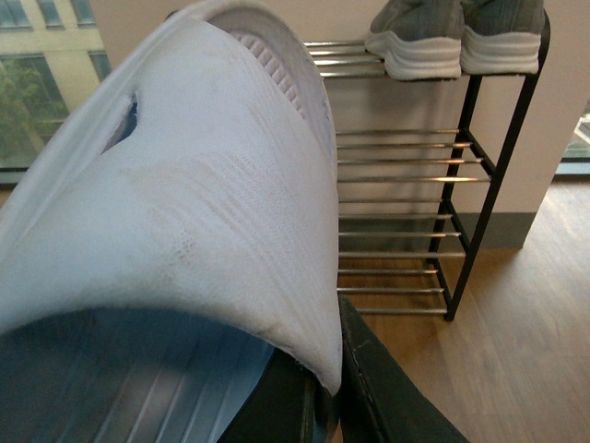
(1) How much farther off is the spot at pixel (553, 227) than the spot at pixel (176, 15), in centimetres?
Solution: 83.8 centimeters.
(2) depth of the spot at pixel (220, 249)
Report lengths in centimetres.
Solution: 6.1 centimeters.
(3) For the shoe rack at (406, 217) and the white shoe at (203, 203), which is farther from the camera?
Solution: That would be the shoe rack.
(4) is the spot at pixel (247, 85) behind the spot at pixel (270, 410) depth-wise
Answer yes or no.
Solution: Yes.
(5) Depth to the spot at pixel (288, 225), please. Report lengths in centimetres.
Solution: About 7.5 centimeters.
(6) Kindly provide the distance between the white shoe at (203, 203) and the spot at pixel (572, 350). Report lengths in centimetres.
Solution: My estimate is 84.5 centimeters.
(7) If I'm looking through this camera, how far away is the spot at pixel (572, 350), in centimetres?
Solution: I'd say 67.7 centimeters.
